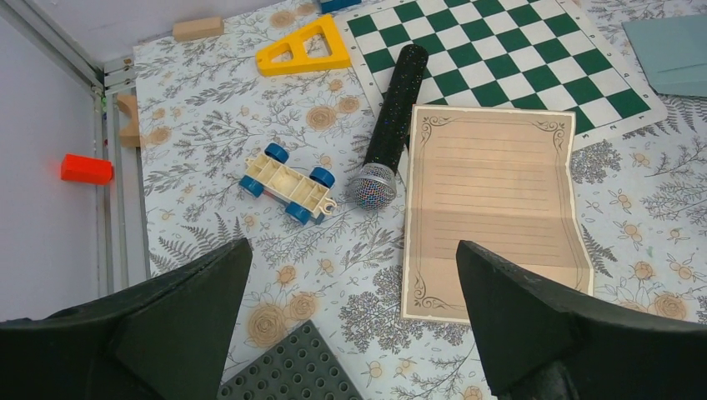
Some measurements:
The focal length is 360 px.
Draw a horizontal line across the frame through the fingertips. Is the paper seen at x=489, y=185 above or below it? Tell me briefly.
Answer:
In the frame, the paper seen at x=489, y=185 is above the fingertips.
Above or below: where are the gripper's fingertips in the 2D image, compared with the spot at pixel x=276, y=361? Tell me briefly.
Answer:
In the 2D image, the gripper's fingertips are above the spot at pixel x=276, y=361.
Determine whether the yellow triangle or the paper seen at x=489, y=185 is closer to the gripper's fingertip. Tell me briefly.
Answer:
the paper
